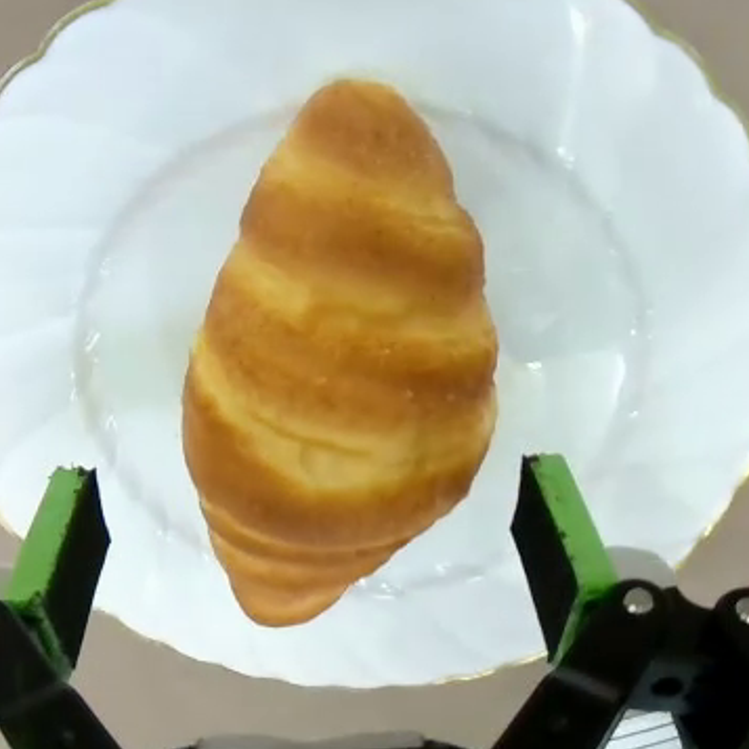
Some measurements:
- the bread at pixel (340, 345) - width: 6.3 cm.
- range to the bread at pixel (340, 345): 13.8 cm.
